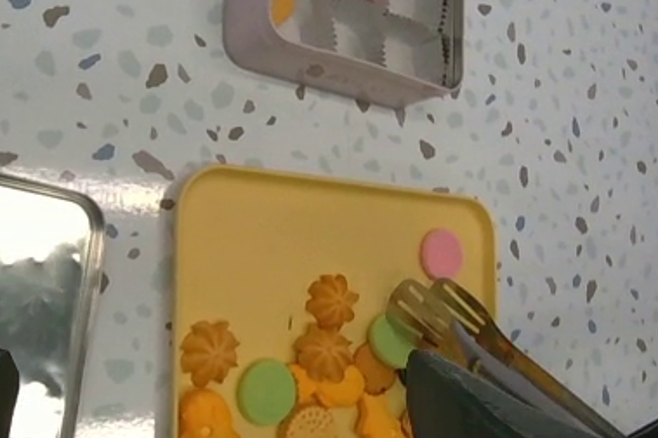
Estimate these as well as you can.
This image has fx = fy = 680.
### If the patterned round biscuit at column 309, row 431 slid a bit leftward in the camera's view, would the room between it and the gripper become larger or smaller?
smaller

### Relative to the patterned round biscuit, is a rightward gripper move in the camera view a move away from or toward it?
toward

